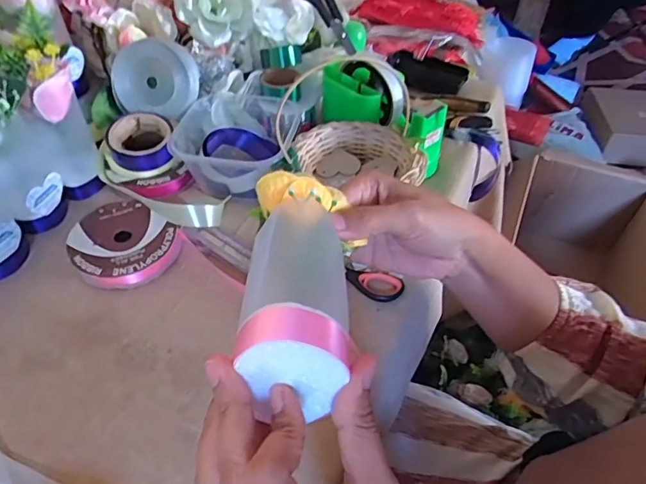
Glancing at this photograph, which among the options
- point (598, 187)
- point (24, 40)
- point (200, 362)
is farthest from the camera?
point (598, 187)

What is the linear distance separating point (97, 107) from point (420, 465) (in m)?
0.477

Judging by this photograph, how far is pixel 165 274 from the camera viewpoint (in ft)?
1.453

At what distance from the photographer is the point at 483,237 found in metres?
0.350

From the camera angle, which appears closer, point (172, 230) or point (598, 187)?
point (172, 230)

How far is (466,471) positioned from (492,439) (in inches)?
1.94

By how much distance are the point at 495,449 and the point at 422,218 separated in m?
0.284

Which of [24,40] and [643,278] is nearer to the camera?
[24,40]

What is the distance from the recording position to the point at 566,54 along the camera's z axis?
6.037ft

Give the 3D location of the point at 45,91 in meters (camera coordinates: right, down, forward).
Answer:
(-0.241, -0.131, 0.428)

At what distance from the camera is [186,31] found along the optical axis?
56.0 cm

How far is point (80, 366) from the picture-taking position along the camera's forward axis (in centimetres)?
38.0

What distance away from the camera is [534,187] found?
3.432 feet

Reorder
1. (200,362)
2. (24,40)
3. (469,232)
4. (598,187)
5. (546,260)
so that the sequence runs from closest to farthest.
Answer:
(469,232) < (200,362) < (24,40) < (598,187) < (546,260)

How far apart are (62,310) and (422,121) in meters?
0.369

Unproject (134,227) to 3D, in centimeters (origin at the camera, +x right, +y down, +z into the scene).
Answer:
(-17.5, -1.3, 45.8)

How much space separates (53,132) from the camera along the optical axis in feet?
1.558

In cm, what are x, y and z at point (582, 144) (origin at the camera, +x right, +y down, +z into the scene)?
(73.9, -27.8, 140.4)

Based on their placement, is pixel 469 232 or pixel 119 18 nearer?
pixel 469 232

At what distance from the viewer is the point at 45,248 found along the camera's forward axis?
469mm

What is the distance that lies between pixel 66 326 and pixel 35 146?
181mm

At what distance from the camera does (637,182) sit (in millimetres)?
950

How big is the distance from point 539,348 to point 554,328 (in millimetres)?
18
